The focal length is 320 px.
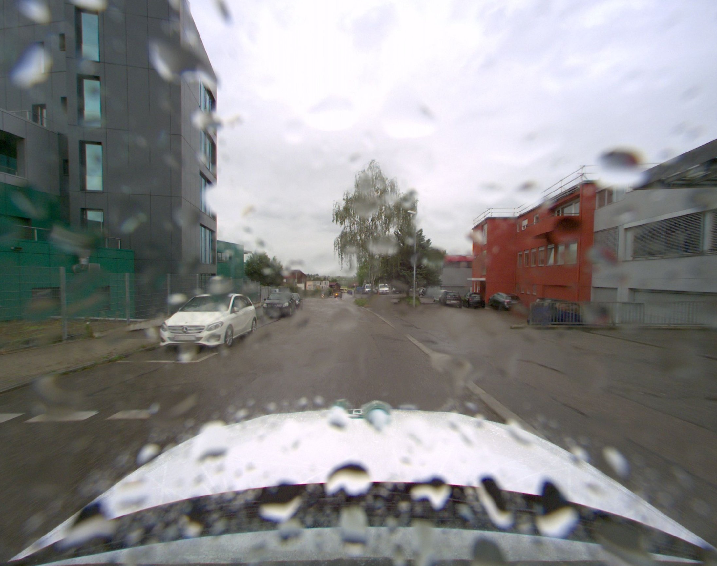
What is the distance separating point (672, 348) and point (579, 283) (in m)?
15.4

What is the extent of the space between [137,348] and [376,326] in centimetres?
896

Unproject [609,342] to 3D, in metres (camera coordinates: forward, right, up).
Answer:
(8.91, 7.01, -1.66)

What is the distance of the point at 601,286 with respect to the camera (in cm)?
2084

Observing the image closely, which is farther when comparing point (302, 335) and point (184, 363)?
point (302, 335)

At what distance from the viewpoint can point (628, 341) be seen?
29.9 feet

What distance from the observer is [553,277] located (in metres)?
25.8

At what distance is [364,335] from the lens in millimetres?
11106

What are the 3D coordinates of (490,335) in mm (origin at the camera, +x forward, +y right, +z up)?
(10494, 4327, -1728)

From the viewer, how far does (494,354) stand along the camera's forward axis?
23.8ft

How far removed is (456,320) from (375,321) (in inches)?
163

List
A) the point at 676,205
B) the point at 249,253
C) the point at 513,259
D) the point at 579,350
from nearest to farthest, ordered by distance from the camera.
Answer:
the point at 579,350 < the point at 676,205 < the point at 513,259 < the point at 249,253

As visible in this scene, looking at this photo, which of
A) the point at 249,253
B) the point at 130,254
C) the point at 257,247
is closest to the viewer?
the point at 130,254

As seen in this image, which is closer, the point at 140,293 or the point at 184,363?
the point at 184,363

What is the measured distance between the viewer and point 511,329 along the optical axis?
1236 centimetres

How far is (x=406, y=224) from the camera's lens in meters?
32.4

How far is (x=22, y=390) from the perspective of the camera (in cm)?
531

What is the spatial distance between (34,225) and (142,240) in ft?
20.7

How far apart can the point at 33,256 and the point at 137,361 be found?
1328 centimetres

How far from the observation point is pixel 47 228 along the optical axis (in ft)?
67.8

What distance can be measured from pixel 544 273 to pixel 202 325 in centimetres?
2776

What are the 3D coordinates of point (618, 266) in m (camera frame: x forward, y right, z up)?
(19.08, 15.48, 0.96)

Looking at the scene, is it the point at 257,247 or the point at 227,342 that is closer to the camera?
the point at 227,342
